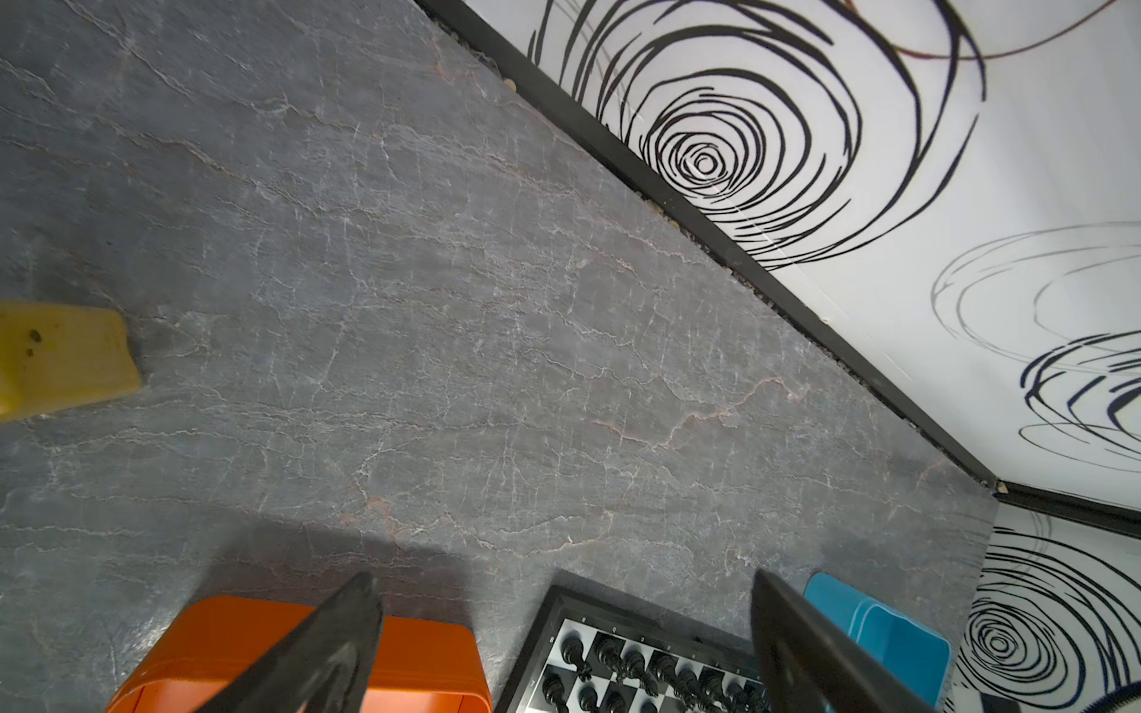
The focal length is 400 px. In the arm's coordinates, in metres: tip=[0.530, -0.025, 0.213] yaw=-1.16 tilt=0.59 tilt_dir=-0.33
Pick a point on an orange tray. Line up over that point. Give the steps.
Orange tray: at (425, 677)
Going straight down, the gripper lands at: (441, 430)
Gap right in the image ≈ -0.018 m
Gap up in the image ≈ -0.125 m
Image right, in the arm's axes = (cos(yaw), sin(yaw)) = (cos(-1.16), sin(-1.16)) = (0.399, -0.917)
Image up, in the arm's axes = (-sin(yaw), cos(yaw)) = (0.917, 0.399)
Move = gap right × image right + gap up × image up = -0.018 × (0.399, -0.917) + (-0.125) × (0.917, 0.399) = (-0.122, -0.033) m
Goal = tip + move = (0.530, -0.025) + (-0.122, -0.033) = (0.408, -0.058) m
Length of the move = √((-0.122)² + (-0.033)²) = 0.126 m
Lined up already (within 0.02 m)? 0.126 ≥ 0.02, so no
